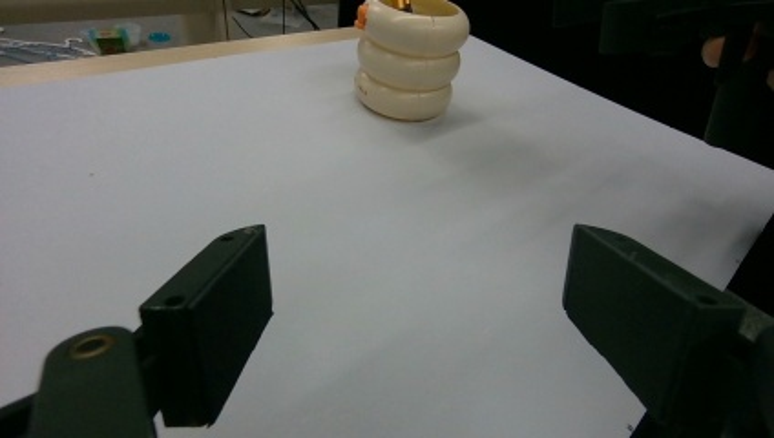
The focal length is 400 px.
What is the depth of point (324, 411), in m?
0.183
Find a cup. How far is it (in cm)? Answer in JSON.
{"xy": [411, 70], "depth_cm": 35.5}
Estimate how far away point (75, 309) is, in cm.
20.1
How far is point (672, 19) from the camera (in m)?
0.181
